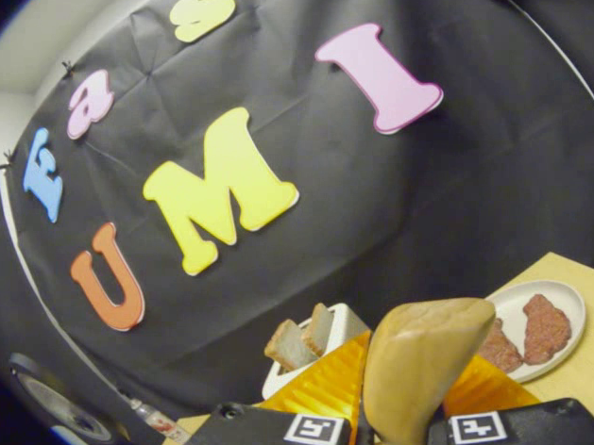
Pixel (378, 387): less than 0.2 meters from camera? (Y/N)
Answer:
Y
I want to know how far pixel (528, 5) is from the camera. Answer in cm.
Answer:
Maybe 38.3 centimeters.
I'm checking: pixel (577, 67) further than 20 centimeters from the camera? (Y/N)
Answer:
Y
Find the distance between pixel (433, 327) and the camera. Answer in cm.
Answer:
Its depth is about 6.7 centimeters.
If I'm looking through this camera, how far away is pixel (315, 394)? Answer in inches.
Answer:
It's roughly 3.6 inches from the lens.
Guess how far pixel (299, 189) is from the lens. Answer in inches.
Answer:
It's roughly 25.2 inches from the lens.
